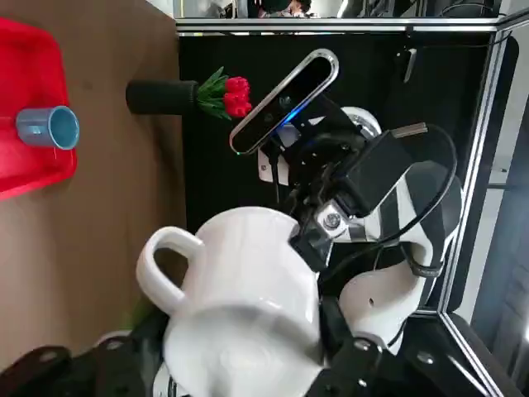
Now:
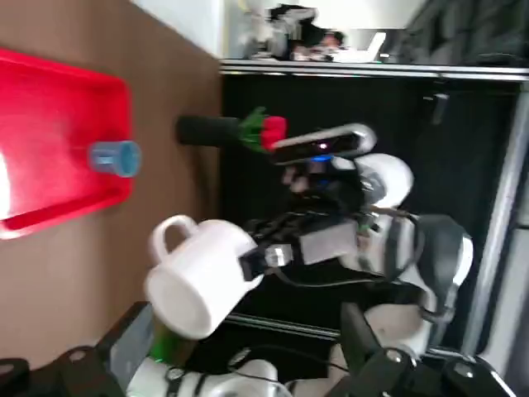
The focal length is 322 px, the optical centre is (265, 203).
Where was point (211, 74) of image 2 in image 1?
[167, 36]
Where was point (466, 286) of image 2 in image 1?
hidden
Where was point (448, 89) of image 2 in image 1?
[418, 44]
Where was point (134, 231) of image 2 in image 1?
[87, 212]
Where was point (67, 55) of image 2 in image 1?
out of view
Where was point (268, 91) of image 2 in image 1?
[230, 53]
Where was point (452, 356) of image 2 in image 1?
[429, 314]
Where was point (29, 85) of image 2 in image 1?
out of view
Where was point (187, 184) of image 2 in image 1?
[147, 158]
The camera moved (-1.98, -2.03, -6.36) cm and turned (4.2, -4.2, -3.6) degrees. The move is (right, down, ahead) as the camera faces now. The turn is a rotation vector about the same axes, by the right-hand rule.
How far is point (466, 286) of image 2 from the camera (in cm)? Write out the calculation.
Same point in image 1: hidden, so can't triangulate
Depth: about 135.6 cm
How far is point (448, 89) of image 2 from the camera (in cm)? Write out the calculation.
Same point in image 1: (418, 44)
Lens distortion: small
Without the rotation = (418, 44) rotated by (-4.2, 4.2, 3.6) degrees = (452, 77)
Disparity in y = 77 - 89 = -12 px
Pixels from centre = 77 - 203 = -126 px
Depth = (focal length * move down - pixels from centre * move ahead) / disparity = (322 * (-2.03) - (-126) * (-6.36)) / (-12) = (-653.66 - 801.36) / (-12) = -1455.02 / (-12) = 121.3 cm
